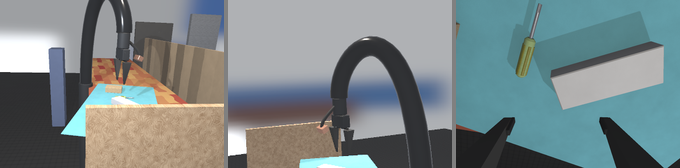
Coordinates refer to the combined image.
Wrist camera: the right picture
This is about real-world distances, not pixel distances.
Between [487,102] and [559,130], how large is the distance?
13.5cm

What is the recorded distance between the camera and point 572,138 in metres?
0.289

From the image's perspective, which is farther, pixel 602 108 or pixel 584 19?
pixel 602 108

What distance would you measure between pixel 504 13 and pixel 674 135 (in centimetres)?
37.7

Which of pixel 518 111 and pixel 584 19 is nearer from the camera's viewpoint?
pixel 584 19

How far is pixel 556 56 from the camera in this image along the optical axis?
0.216 m

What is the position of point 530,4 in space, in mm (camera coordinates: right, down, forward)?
(-47, -101, 184)

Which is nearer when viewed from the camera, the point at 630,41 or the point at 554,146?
the point at 630,41

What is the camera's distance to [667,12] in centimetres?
19.7

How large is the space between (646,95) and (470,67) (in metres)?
0.287

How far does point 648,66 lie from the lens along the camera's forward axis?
196mm

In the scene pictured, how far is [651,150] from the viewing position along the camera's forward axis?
0.319m

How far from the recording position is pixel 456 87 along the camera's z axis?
0.749ft

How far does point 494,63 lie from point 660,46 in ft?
0.748

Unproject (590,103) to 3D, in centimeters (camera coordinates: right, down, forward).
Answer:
(3.9, 3.3, 25.5)

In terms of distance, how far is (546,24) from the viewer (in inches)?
7.69

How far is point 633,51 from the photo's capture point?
0.194 m
